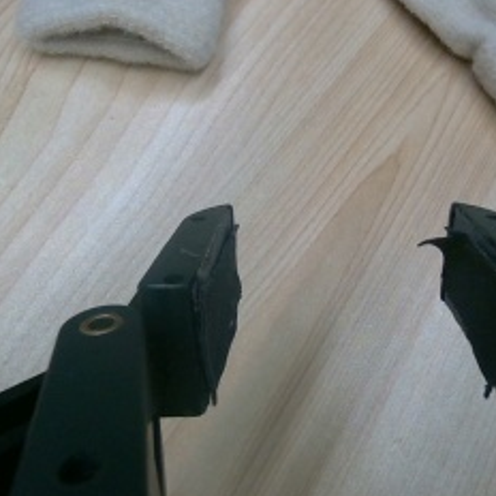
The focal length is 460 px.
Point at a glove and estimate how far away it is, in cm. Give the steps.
Location: (131, 28)
Edges: (20, 32), (219, 32)
Size in pixels = 219 - 20 = 199 px
Real size ~ 7.4 cm
Distance from the camera = focal length * real size / size in pixels = 460 * 7.4 / 199 = 17.1 cm
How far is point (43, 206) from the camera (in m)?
0.158
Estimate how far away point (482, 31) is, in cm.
19.2
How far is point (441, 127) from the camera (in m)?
0.192
